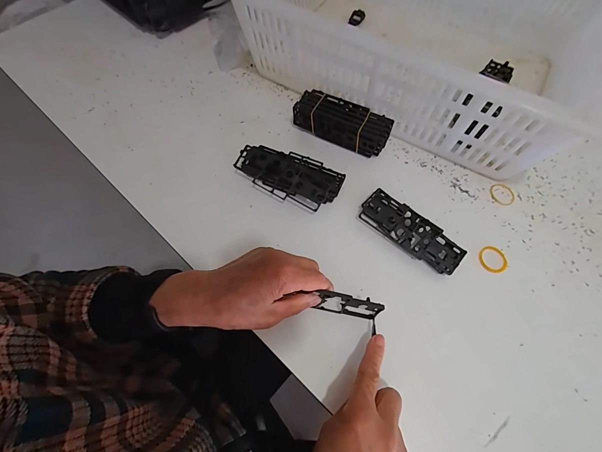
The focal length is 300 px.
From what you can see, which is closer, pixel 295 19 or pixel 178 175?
pixel 295 19

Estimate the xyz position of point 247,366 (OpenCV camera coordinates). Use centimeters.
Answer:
(-7.8, 20.7, 43.4)

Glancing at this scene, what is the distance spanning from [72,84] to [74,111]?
0.045m

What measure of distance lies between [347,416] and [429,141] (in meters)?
0.340

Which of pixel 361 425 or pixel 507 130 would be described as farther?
pixel 507 130

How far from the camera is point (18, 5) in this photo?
0.626 meters

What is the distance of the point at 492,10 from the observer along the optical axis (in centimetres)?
51.2

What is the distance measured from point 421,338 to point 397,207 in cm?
15.0

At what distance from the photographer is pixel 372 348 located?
27.8 centimetres

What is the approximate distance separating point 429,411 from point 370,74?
37.2cm

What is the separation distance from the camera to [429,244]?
341 millimetres

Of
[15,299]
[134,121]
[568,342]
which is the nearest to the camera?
[15,299]

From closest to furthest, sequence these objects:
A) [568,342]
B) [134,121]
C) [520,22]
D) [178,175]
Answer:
[568,342], [178,175], [134,121], [520,22]

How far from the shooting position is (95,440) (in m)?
0.210

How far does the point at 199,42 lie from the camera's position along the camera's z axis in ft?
1.755

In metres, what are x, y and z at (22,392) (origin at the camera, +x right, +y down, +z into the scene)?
(-0.171, 0.102, 0.181)

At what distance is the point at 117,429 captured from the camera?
0.228m

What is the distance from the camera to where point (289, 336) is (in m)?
0.304

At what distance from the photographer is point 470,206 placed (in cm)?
38.2

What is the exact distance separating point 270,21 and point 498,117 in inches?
11.55

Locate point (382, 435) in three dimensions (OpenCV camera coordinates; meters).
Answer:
(0.060, 0.156, 0.220)

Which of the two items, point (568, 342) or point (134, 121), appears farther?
point (134, 121)

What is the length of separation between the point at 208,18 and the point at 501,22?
0.528 metres
